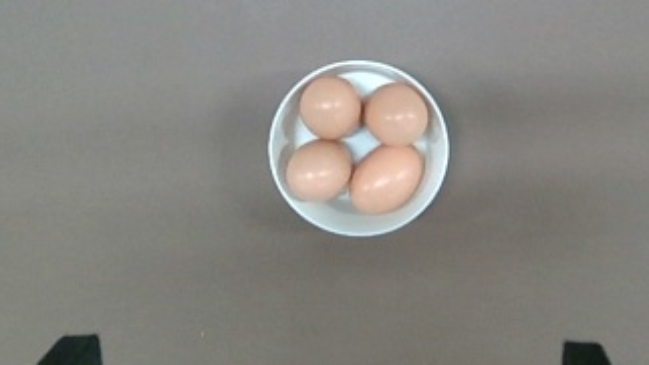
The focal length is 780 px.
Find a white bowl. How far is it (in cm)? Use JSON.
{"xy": [337, 216], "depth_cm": 53.5}
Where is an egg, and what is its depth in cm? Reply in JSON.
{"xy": [387, 176], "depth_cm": 51.5}
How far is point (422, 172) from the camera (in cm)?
53.4
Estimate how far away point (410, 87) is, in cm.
52.3
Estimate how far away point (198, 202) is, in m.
0.568
